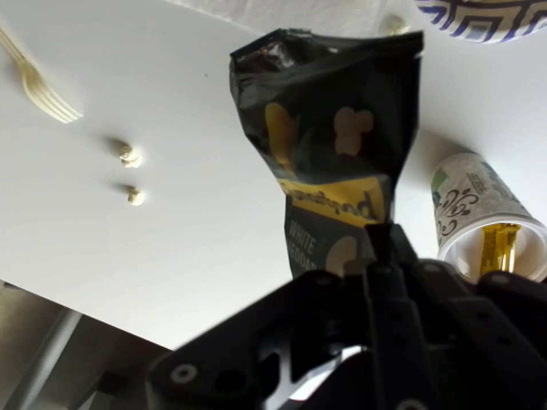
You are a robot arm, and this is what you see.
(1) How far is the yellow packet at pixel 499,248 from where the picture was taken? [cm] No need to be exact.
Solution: 31
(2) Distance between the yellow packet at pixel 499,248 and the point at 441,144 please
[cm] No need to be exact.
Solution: 12
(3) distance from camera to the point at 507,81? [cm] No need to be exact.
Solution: 35
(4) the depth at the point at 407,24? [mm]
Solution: 329
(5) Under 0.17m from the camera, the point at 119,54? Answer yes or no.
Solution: no
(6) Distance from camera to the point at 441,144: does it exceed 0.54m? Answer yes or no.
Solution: no
